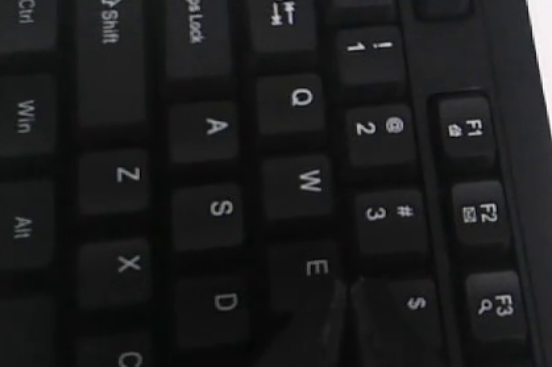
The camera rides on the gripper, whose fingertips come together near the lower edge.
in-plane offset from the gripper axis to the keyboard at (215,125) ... 2.8 centimetres to the left; 3.6 centimetres up.
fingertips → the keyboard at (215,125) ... 5.6 centimetres.
